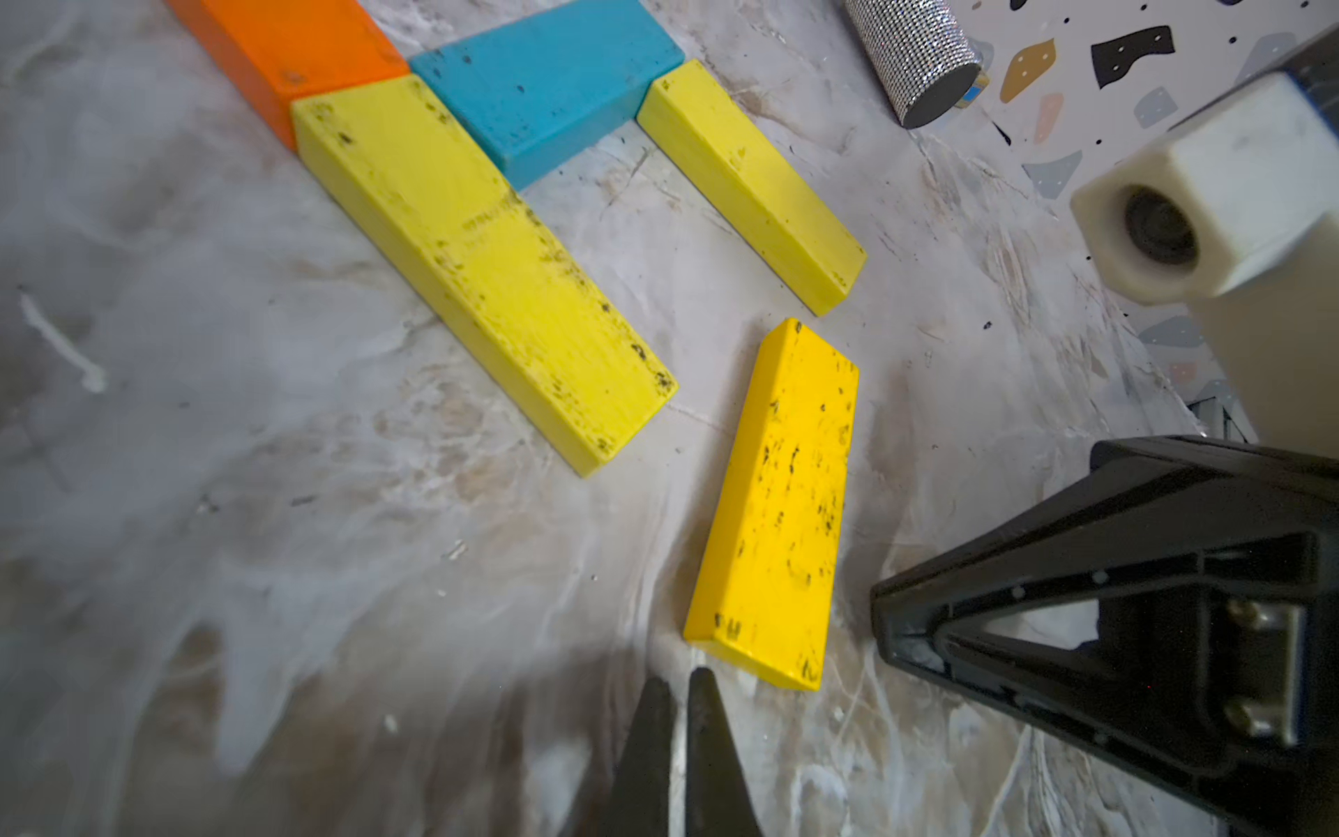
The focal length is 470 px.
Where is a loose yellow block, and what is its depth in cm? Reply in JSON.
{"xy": [775, 507], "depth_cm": 11.3}
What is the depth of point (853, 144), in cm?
23.0
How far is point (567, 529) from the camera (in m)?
0.102
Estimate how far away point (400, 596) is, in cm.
8.4
